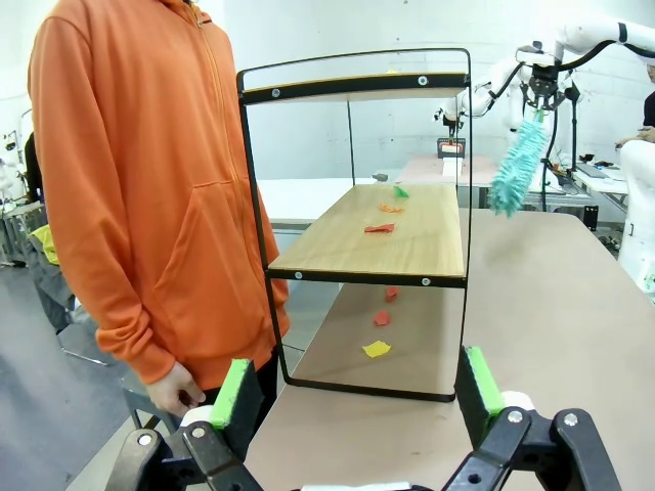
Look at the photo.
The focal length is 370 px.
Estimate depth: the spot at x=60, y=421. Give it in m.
1.345 meters
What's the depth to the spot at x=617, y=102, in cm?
256.1 centimeters
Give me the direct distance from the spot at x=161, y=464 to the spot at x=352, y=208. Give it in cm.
49.3 centimeters
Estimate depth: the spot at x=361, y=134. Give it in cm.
348.5 centimeters
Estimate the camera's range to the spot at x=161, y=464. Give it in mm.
84 millimeters
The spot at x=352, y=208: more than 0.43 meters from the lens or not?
yes
